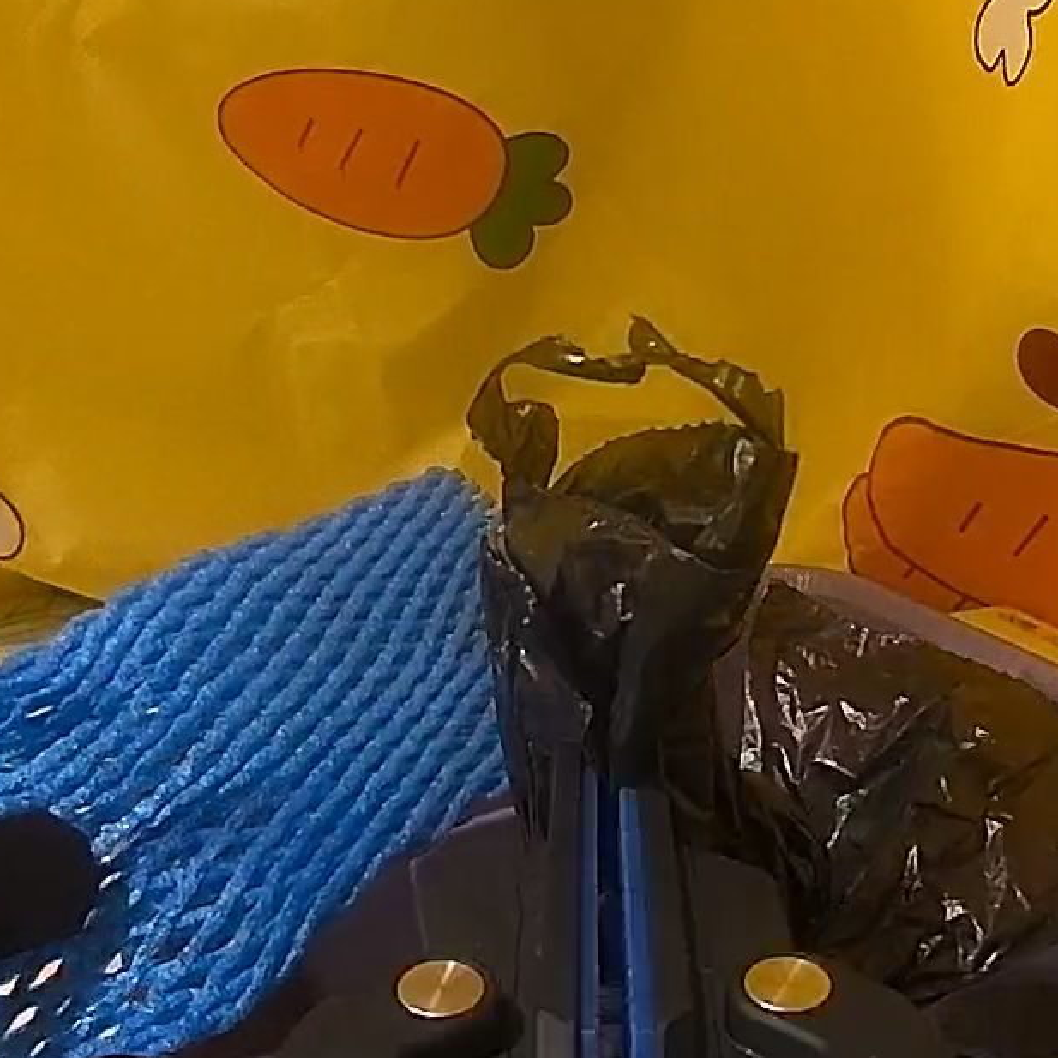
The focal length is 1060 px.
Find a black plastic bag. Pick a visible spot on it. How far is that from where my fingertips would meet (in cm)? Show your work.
Where the fingertips would meet: at (610, 816), depth: about 12.9 cm
Black plastic bag: at (623, 566), depth: about 12.0 cm
Ahead = object depth - fingertip depth = 12.0 - 12.9 = -0.9 cm
Right of the fingertips: about 0.1 cm
Down from the fingertips: about -3.2 cm
Total distance = sqrt(ahead^2 + right^2 + down^2) = sqrt((-0.9)^2 + 0.1^2 + (-3.2)^2) = 3.3 cm
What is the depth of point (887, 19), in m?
0.37
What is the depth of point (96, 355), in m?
0.45
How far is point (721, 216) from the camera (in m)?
0.49
